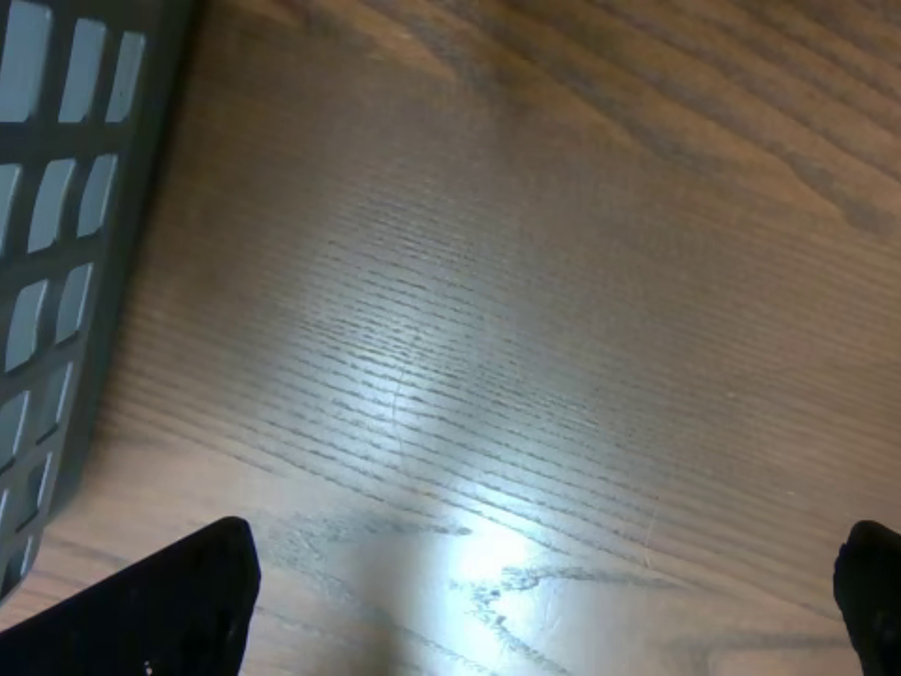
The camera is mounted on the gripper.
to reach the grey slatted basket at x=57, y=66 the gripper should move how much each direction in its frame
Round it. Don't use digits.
eleven centimetres to the left / seven centimetres up / nine centimetres forward
